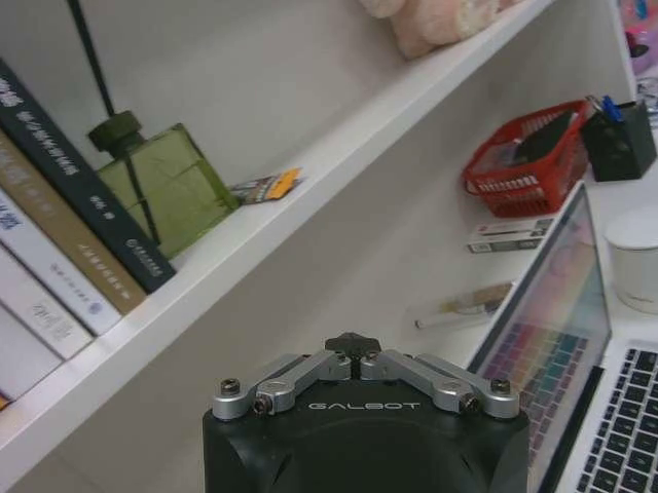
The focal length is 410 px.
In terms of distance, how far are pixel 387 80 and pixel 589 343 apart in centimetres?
46.3

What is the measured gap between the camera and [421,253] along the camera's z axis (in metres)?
0.732

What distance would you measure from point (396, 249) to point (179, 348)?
0.382m

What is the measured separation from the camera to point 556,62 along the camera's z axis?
2.521ft

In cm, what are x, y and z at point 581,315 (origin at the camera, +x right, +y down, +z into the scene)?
(23.6, 6.0, 38.0)

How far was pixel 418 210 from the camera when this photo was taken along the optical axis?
73.2cm

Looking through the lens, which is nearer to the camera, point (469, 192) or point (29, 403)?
point (29, 403)

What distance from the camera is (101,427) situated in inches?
16.50

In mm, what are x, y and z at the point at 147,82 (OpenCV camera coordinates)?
(-206, -191, 453)

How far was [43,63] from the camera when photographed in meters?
0.394

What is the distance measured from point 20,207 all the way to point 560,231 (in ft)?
1.260

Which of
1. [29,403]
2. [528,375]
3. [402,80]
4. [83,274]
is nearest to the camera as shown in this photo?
[29,403]

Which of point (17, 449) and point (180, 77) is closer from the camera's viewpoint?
point (17, 449)

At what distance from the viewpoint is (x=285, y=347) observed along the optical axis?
55.5cm

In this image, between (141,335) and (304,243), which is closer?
(141,335)

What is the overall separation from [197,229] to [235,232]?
2.96 inches

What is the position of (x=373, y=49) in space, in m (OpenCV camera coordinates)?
(0.071, -0.336, 0.669)

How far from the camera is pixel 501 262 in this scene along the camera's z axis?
690mm

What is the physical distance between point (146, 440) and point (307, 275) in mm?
279

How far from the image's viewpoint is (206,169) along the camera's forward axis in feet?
1.185

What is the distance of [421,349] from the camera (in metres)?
0.616

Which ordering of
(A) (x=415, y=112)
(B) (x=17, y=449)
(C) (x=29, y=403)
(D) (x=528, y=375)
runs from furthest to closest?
(A) (x=415, y=112) → (D) (x=528, y=375) → (C) (x=29, y=403) → (B) (x=17, y=449)

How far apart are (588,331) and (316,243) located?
348mm
